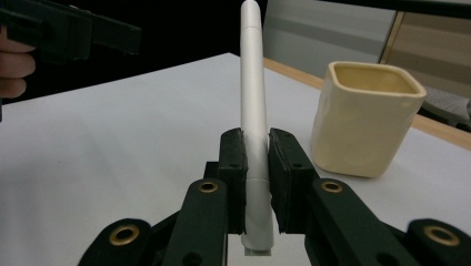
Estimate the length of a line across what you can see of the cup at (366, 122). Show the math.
Physical size ≈ 12.9 cm
Opposite edges: (354, 176), (380, 64)
Apparent size = √((380 − 354)² + (176 − 64)²) = 115 px
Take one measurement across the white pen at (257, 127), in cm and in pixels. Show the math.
Physical size ≈ 1.0 cm
Opposite edges: (242, 127), (267, 127)
Apparent size = 267 − 242 = 25 px
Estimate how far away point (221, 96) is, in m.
0.443
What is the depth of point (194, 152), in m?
0.314
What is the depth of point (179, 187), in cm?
26.4
